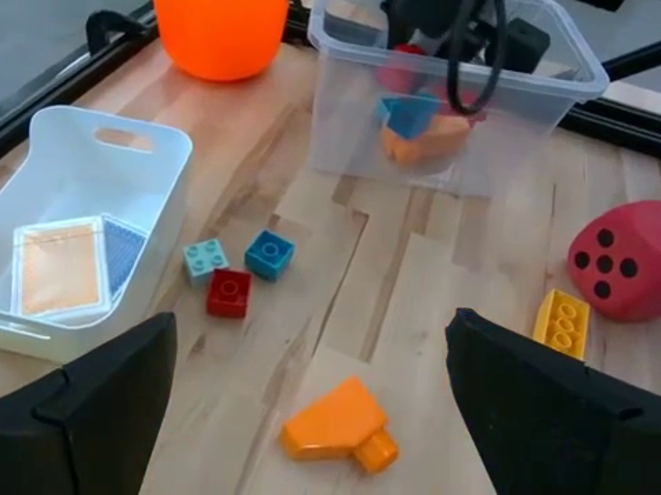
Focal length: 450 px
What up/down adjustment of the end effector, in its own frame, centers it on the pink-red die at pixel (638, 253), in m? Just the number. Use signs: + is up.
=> -0.071
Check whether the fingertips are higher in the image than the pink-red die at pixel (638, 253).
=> no
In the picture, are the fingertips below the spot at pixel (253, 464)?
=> no
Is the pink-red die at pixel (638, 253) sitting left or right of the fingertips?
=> right
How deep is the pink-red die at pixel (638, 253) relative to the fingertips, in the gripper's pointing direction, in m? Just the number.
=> 0.247
